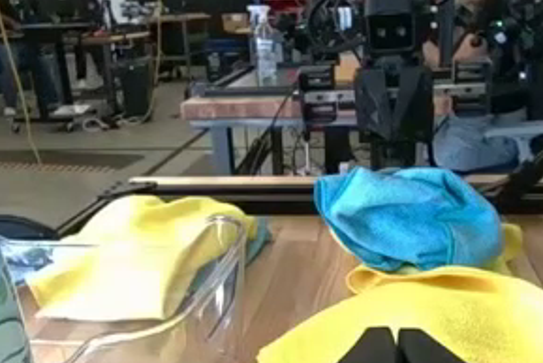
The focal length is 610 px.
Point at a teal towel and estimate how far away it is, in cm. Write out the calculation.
Pixel: (408, 217)
Endpoints: (324, 219), (498, 219)
Apparent size = 498 − 324 = 174 px
Real size ≈ 16.1 cm
Depth = focal length × real size ÷ apparent size = 610 × 16.1 ÷ 174 = 56.4 cm
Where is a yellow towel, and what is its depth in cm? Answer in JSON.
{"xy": [121, 283], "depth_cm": 51.2}
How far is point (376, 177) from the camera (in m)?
0.559
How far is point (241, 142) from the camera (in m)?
2.245
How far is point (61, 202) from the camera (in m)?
3.775
